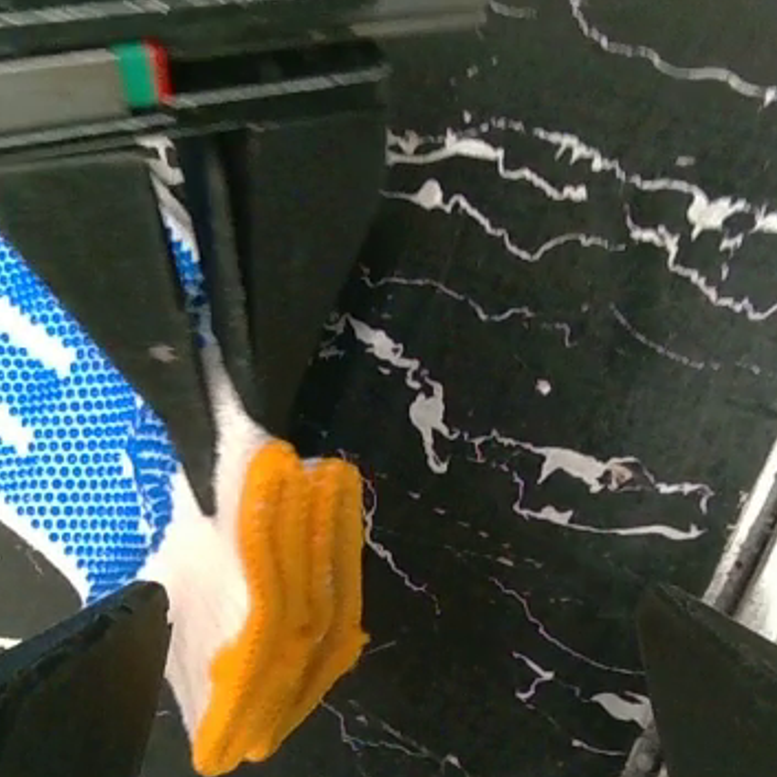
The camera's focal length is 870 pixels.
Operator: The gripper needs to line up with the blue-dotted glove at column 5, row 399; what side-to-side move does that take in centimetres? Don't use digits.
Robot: Left twelve centimetres.
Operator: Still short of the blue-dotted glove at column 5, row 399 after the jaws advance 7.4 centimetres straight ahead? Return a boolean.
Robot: True
